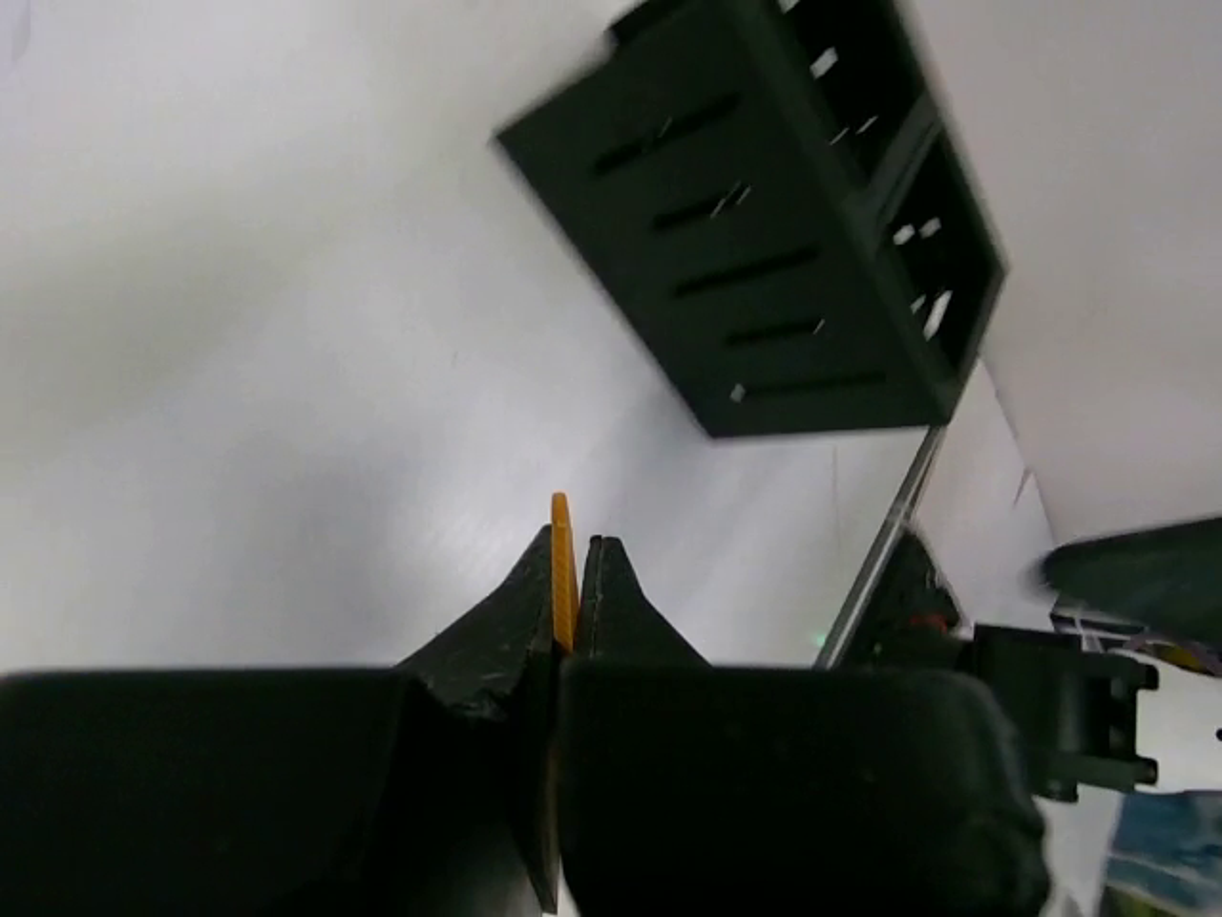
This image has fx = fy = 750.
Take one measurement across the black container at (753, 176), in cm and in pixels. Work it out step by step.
Real size ≈ 15.5 cm
Opposite edges: (634, 327), (937, 110)
Size in the image = √((937 - 634)² + (327 - 110)²) = 373 px
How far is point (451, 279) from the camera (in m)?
0.300
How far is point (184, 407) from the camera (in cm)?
23.4
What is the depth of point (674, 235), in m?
0.304
